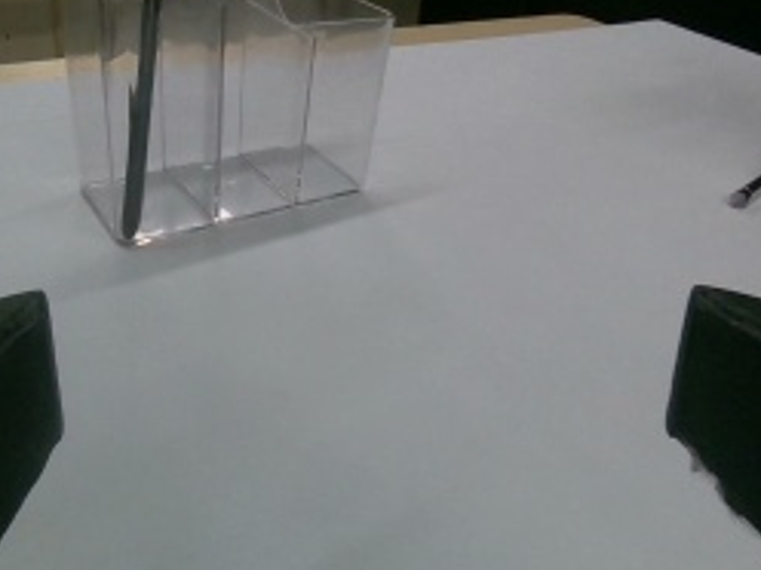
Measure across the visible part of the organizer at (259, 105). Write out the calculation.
Actual span ≈ 13.1 cm
Opposite edges: (73, 100), (379, 91)
Span in pixels = √((379 − 73)² + (100 − 91)²) = 306 px
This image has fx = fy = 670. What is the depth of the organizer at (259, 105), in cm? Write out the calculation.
Depth = focal length × actual span ÷ span in pixels = 670 × 13.1 ÷ 306 = 28.7 cm
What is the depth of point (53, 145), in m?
0.34
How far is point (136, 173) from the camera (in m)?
0.26
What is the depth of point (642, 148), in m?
0.41
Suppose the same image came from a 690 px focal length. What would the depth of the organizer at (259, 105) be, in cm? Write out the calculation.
Depth = focal length × actual span ÷ span in pixels = 690 × 13.1 ÷ 306 = 29.5 cm
